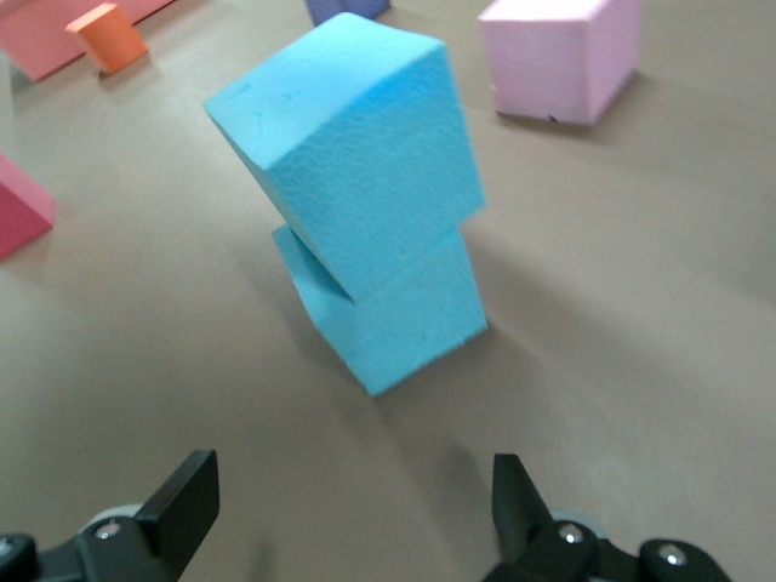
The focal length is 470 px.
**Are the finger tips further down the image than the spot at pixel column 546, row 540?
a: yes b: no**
b

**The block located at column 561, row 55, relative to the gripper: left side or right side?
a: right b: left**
a

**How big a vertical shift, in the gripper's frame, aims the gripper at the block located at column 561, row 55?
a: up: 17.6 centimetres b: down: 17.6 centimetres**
a

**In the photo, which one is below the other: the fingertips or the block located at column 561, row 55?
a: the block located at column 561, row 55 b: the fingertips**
b

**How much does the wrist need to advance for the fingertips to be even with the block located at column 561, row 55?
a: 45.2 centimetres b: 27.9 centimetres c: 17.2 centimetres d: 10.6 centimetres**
d

